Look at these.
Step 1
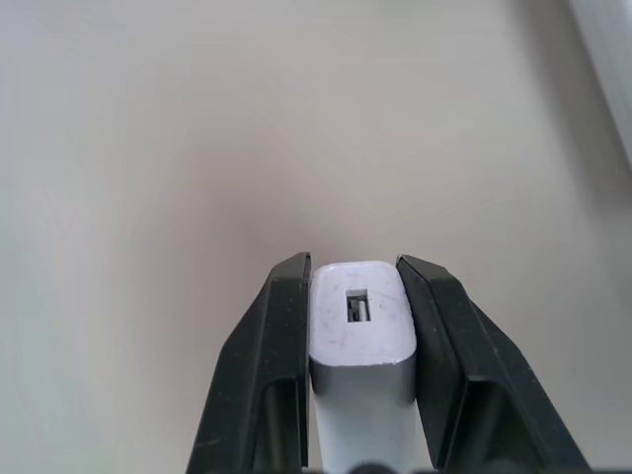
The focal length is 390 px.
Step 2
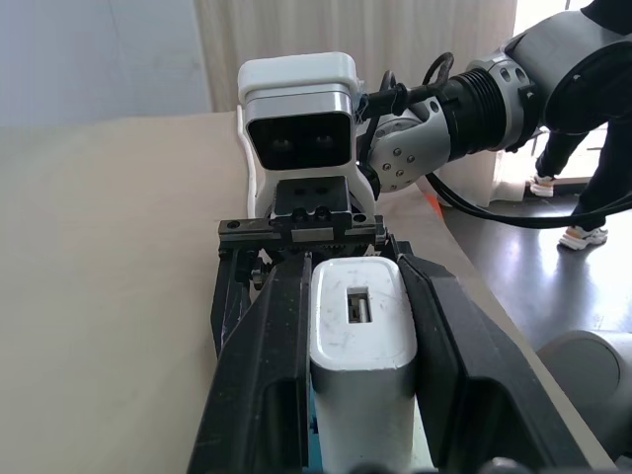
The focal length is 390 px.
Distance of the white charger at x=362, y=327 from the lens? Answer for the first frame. 75 millimetres.
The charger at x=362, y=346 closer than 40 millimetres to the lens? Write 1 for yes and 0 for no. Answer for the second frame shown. 0
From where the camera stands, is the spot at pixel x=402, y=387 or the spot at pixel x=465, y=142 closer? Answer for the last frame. The spot at pixel x=402, y=387.
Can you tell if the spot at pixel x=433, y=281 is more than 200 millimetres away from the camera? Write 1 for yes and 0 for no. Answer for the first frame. 0
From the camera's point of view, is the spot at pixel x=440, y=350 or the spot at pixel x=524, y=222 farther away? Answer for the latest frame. The spot at pixel x=524, y=222.
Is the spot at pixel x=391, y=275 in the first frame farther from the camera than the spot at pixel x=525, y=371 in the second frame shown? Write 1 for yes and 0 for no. 1
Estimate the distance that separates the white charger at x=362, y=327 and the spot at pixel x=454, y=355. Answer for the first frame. 19 millimetres.
